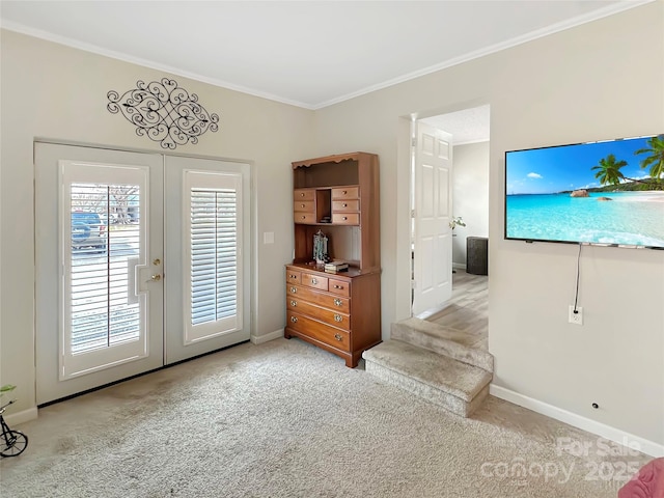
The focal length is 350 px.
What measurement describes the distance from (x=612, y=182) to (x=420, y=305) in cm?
224

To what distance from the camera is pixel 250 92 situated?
145 inches

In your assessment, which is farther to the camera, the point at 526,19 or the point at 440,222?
the point at 440,222

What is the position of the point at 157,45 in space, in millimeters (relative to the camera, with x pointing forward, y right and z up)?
(2684, -1331, 1552)

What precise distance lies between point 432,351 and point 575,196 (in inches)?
67.8

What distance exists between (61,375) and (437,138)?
431 centimetres

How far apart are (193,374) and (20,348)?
4.15 ft

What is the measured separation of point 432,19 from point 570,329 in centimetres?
230

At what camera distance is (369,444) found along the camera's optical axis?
2.25 m

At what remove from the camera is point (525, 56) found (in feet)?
8.39

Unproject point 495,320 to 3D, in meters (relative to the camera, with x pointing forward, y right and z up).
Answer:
(2.81, 1.30, -0.57)

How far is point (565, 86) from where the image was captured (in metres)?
2.39

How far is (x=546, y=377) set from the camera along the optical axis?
2568 mm

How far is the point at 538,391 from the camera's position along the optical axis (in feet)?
8.54

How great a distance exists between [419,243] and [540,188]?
1617 mm

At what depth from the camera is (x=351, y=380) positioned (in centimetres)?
310

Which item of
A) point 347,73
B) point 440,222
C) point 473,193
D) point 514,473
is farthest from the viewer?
point 473,193

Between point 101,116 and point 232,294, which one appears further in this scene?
point 232,294

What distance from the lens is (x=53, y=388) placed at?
2697 millimetres

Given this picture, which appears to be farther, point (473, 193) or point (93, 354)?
point (473, 193)

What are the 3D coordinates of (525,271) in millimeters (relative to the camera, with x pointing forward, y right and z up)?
(2631, 1444, -166)

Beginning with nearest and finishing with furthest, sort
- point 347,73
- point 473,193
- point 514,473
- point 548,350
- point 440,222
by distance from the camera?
point 514,473 → point 548,350 → point 347,73 → point 440,222 → point 473,193

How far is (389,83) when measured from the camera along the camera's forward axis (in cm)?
340
